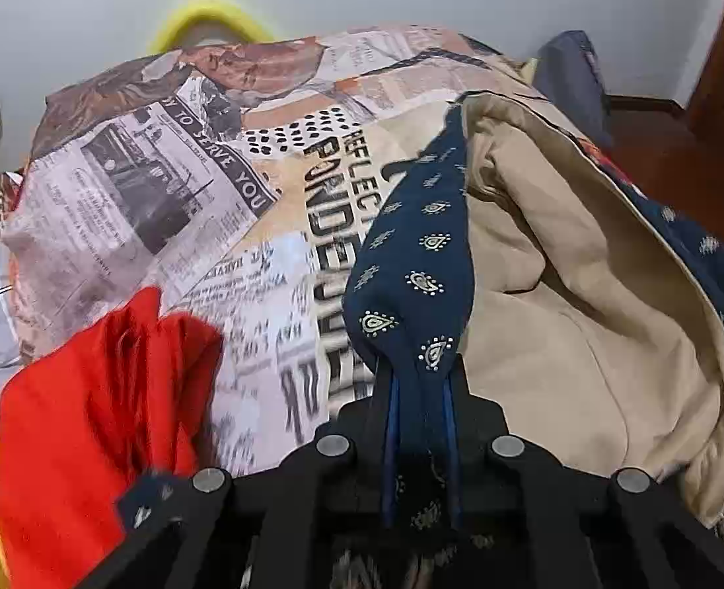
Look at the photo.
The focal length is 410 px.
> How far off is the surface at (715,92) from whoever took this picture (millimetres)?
around 1136 mm
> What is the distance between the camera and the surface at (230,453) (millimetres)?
around 264 mm
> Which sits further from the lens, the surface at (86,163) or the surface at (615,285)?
the surface at (86,163)
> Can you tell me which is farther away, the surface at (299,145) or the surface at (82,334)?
the surface at (299,145)
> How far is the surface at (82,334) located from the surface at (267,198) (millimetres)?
around 232 mm
